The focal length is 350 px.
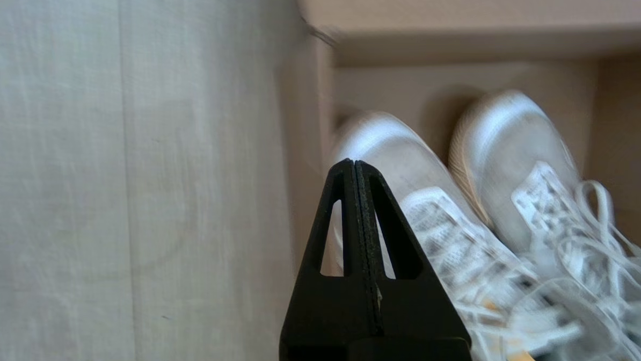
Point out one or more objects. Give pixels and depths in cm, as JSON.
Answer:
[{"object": "shoes", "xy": [463, 215], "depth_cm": 25.7}]

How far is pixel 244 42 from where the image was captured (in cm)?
26.1

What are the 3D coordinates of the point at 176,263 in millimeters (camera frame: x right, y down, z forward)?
(-112, 65, 271)

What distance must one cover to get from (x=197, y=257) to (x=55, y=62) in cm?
16.5

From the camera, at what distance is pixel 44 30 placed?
0.231m

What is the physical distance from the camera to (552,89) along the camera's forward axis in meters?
0.331

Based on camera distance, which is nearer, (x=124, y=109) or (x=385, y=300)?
(x=385, y=300)

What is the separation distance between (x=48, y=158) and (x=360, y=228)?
247 millimetres

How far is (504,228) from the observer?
27.5 centimetres

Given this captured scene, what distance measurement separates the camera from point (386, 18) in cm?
15.8

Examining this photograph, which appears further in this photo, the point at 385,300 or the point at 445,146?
the point at 445,146

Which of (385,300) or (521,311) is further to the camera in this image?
(521,311)

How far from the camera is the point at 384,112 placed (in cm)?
29.5

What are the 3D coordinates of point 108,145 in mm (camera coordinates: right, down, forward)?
(-150, -25, 247)

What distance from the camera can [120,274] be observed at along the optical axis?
26.2 cm

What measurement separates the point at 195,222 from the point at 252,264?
0.188 feet

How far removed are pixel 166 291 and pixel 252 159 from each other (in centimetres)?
12.3

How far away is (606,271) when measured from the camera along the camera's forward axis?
265mm
